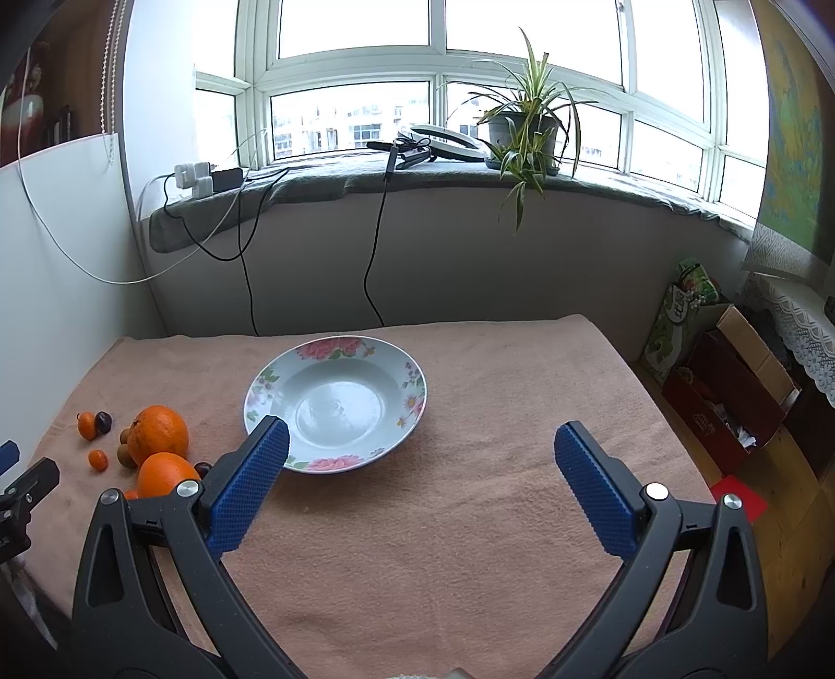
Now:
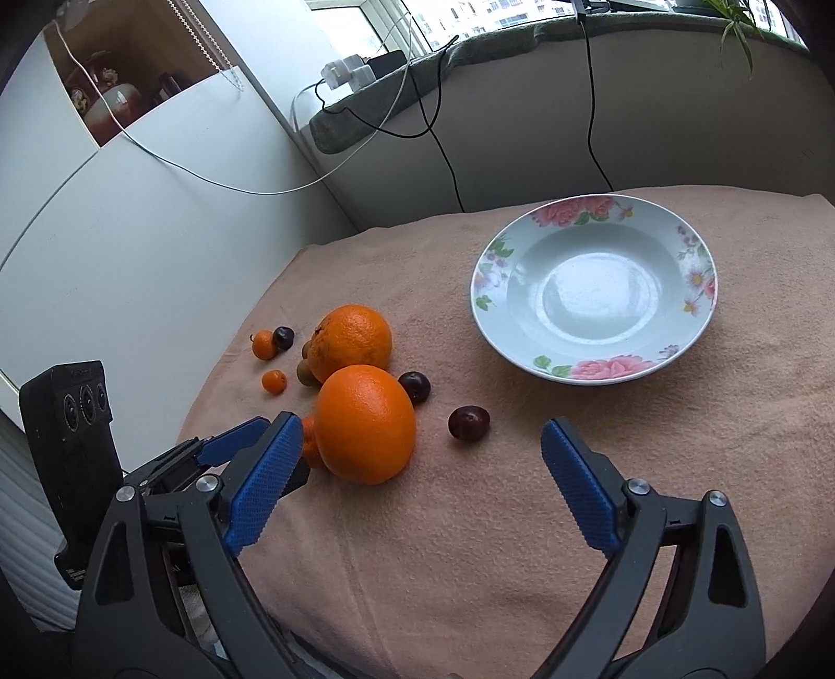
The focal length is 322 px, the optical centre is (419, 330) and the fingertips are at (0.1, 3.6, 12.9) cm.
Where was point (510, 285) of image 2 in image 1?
[273, 404]
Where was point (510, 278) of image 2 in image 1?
[273, 399]
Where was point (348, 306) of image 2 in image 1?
[157, 406]
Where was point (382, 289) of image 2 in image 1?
[182, 395]
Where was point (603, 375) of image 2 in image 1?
[328, 468]
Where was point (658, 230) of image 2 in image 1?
[391, 365]
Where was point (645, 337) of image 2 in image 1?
[365, 443]
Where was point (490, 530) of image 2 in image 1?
[267, 573]
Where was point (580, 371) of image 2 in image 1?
[313, 465]
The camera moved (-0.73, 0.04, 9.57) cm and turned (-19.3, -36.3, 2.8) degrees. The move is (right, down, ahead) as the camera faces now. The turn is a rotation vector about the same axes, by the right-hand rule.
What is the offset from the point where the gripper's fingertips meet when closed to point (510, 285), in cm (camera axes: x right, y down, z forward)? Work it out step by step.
Match in image 1: (273, 404)
Lens distortion: too large to triangulate
Depth by eye: about 23.1 cm
Right of the camera: about 6.7 cm
Down from the camera: about -3.3 cm
From the fingertips = (right, down, depth) - fingertips = (6.7, -3.3, 23.1) - (0.1, 3.6, 12.9) = (6.6, -6.9, 10.2) cm
Between the fingers? no
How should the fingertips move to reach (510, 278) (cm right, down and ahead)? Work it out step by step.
Match in image 1: (273, 399)
Lens distortion: too large to triangulate
Depth by eye: about 23.5 cm
Right of the camera: about 6.9 cm
Down from the camera: about -3.9 cm
From the fingertips = (right, down, depth) - fingertips = (6.9, -3.9, 23.5) - (0.1, 3.6, 12.9) = (6.8, -7.5, 10.6) cm
Between the fingers? no
